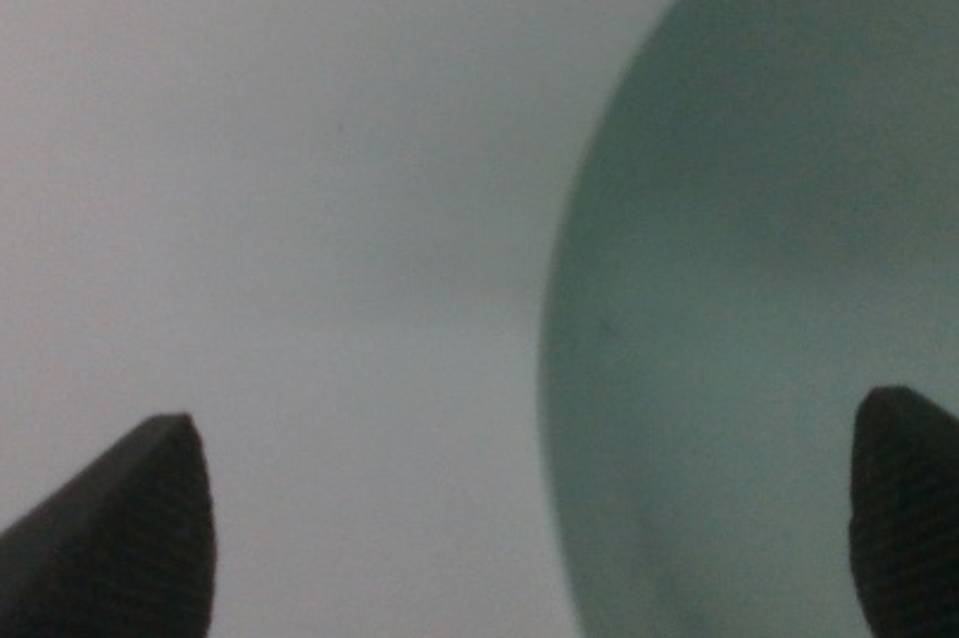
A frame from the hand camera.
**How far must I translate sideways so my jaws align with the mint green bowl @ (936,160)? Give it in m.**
0.066 m to the right.

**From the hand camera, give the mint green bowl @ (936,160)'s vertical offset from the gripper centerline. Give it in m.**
0.013 m up.

